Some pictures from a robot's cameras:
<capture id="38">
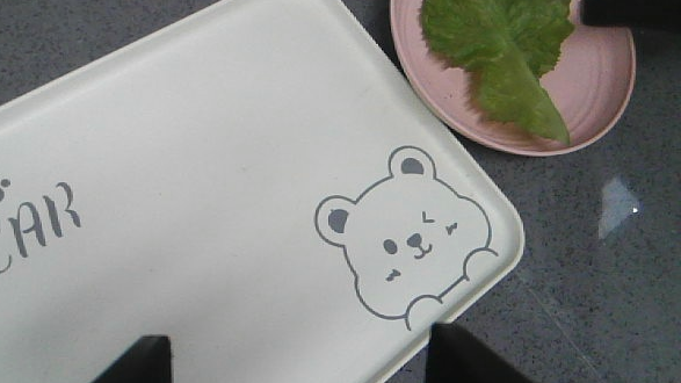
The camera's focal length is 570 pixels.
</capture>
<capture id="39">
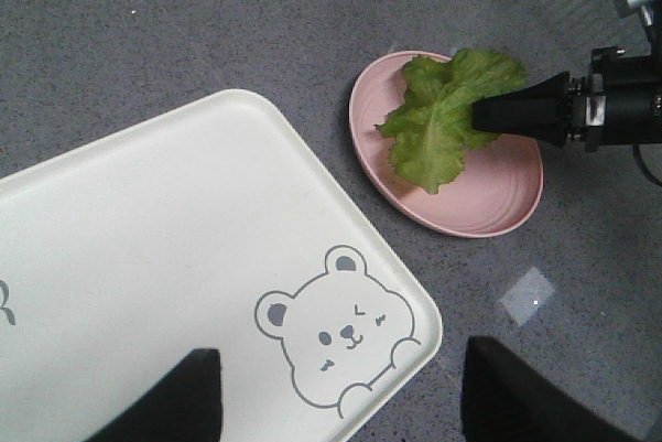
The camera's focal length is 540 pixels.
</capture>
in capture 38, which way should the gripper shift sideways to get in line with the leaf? right
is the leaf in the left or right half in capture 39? right
